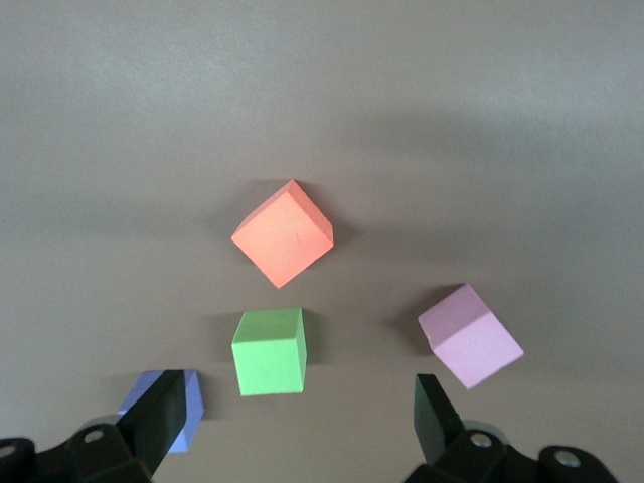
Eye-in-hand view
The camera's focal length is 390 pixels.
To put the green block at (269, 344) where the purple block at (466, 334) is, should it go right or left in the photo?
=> Right
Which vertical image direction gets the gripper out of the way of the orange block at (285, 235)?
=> Down
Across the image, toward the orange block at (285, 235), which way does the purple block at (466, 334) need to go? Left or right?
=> Left
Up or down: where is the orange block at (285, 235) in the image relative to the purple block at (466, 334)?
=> Up
